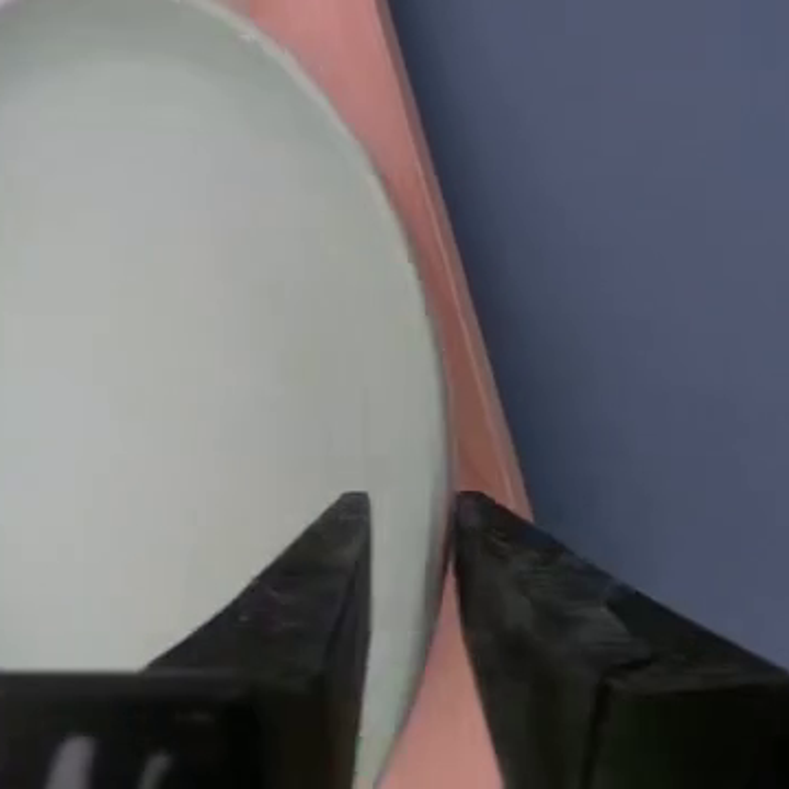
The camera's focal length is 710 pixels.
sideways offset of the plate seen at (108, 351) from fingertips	77 millimetres left
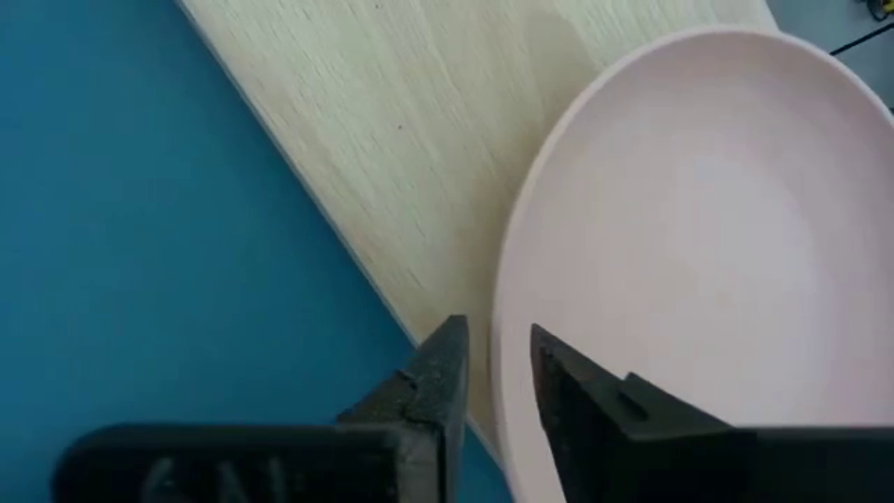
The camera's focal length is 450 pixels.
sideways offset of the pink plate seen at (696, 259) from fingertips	81 millimetres right
